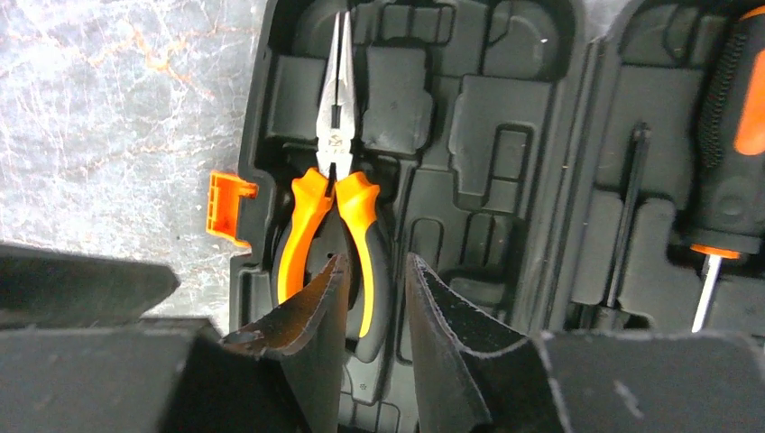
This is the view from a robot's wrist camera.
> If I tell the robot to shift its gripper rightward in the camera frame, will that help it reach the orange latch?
no
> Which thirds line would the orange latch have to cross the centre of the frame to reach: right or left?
right
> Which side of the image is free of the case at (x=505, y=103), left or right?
left
